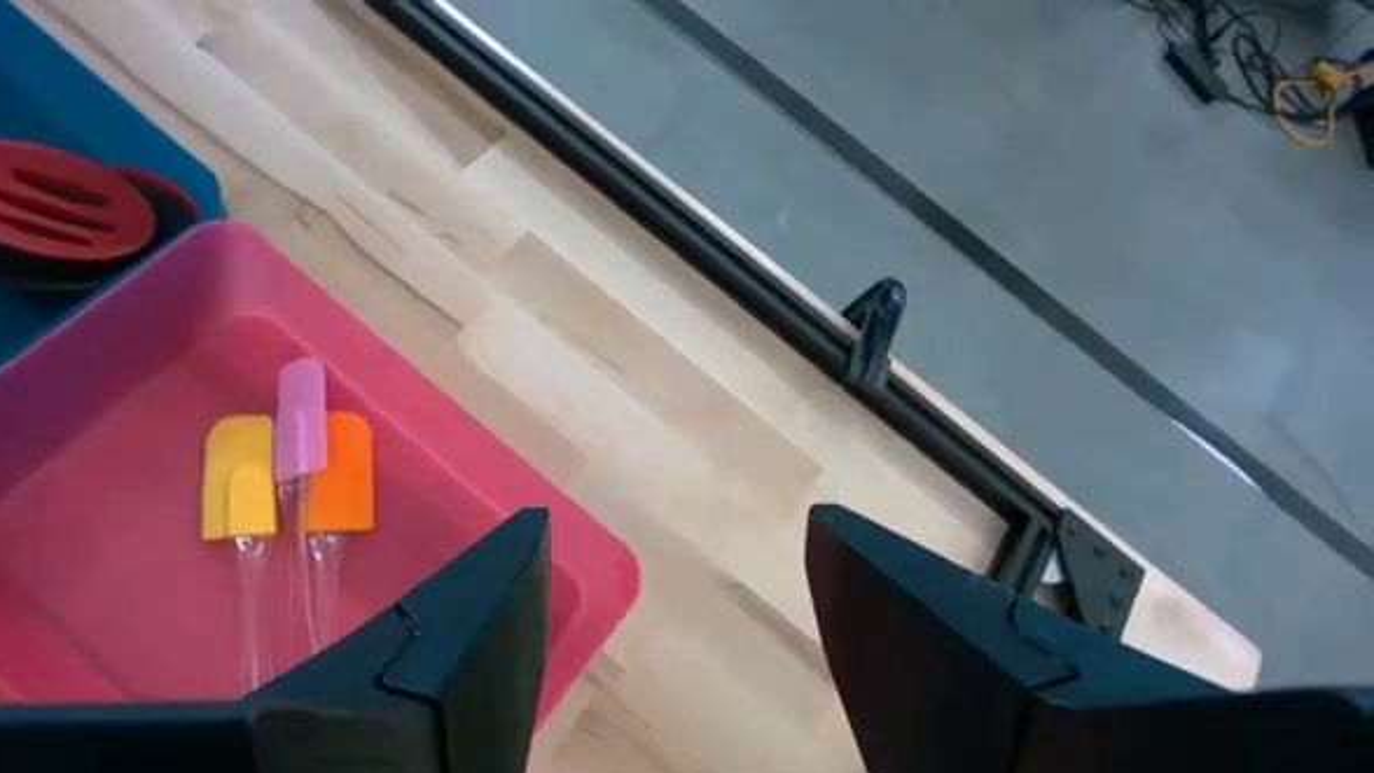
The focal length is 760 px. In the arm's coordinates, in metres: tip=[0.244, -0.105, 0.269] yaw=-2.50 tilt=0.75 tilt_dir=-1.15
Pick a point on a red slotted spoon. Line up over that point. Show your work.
Red slotted spoon: at (26, 195)
Spot straight below the gripper: (528, 658)
Gap right in the image ~ -0.246 m
Gap up in the image ~ 0.197 m
Image right, in the arm's axes = (cos(yaw), sin(yaw)) = (cos(-2.50), sin(-2.50)) = (-0.801, -0.598)
Image up, in the arm's axes = (-sin(yaw), cos(yaw)) = (0.598, -0.801)
Move = gap right * image right + gap up * image up = -0.246 * (-0.801, -0.598) + 0.197 * (0.598, -0.801) = (0.315, -0.011) m
New position = tip + move = (0.244, -0.105) + (0.315, -0.011) = (0.559, -0.116) m
Distance to move = sqrt(0.315**2 + (-0.011)**2) = 0.315 m
Already lined up (within 0.02 m)? 0.315 >= 0.02, so no
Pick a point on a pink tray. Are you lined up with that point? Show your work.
Pink tray: at (57, 585)
Spot straight below the gripper: (528, 658)
Gap right in the image ~ -0.209 m
Gap up in the image ~ 0.026 m
Image right, in the arm's axes = (cos(yaw), sin(yaw)) = (cos(-2.50), sin(-2.50)) = (-0.801, -0.598)
Image up, in the arm's axes = (-sin(yaw), cos(yaw)) = (0.598, -0.801)
Move = gap right * image right + gap up * image up = -0.209 * (-0.801, -0.598) + 0.026 * (0.598, -0.801) = (0.183, 0.104) m
New position = tip + move = (0.244, -0.105) + (0.183, 0.104) = (0.427, -0.001) m
Distance to move = sqrt(0.183**2 + 0.104**2) = 0.210 m
Lined up (within 0.02 m)? 0.210 >= 0.02, so no
